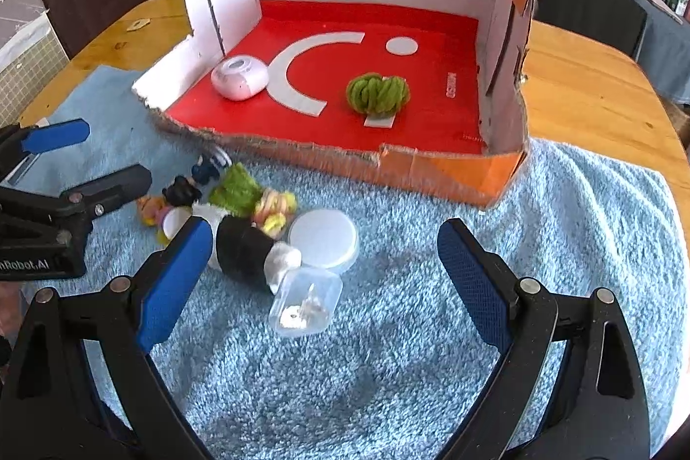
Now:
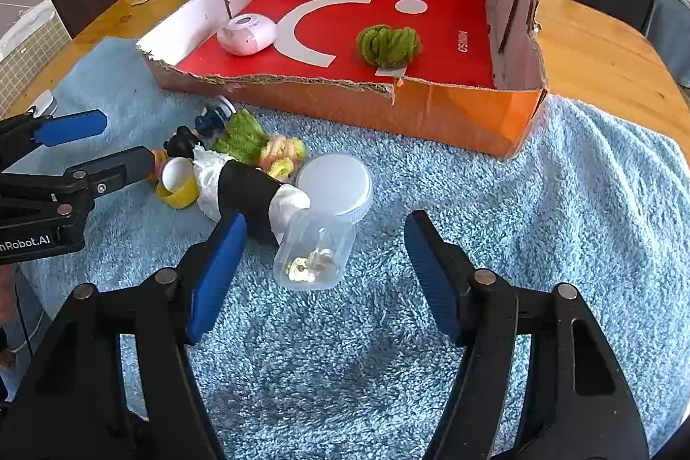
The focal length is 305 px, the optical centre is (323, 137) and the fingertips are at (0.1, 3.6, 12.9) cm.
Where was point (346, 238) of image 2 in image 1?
[334, 288]
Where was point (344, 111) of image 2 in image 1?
[333, 164]
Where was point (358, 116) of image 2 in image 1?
[347, 168]
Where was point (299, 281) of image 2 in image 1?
[292, 328]
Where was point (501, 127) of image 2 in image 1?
[481, 184]
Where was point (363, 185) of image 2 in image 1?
[350, 239]
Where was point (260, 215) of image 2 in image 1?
[256, 268]
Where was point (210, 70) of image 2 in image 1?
[205, 121]
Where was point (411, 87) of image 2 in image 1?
[396, 156]
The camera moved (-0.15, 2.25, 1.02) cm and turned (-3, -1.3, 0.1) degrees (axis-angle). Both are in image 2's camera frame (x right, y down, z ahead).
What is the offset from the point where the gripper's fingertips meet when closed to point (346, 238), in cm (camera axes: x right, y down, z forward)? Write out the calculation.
In image 1: (334, 288)
Lens distortion: too large to triangulate
Estimated depth: about 13.1 cm
Right of the camera: about 1.1 cm
Down from the camera: about 4.5 cm
From the fingertips = (right, down, depth) - fingertips = (1.1, 4.5, 13.1) - (0.1, 3.6, 12.9) = (1.0, 0.9, 0.2) cm
Is that point where the fingertips would close? yes
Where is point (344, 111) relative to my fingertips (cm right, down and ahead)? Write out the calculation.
In image 1: (333, 164)
Lens distortion: small
With the camera's turn undone = (333, 164) rotated by (3, 1.3, -0.1) degrees = (340, 148)
Disparity in y = 148 - 111 = 37 px
Pixels from centre = 148 - 137 = 11 px
Depth = (focal length * move down - pixels from centre * move ahead) / disparity = (305 * 2.25 - 11 * 1.02) / 37 = (686.25 - 11.22) / 37 = 675.03 / 37 = 18.2 cm
Right of the camera = (x - centre x) * depth / focal length = (344 - 323) * 18.2 / 305 = 1.3 cm
Down from the camera = (y - centre y) * depth / focal length = (111 - 137) * 18.2 / 305 = -1.6 cm
From the fingertips = (right, down, depth) - fingertips = (1.3, -1.6, 18.2) - (0.1, 3.6, 12.9) = (1.2, -5.2, 5.3) cm
Is that point where the fingertips would close? no
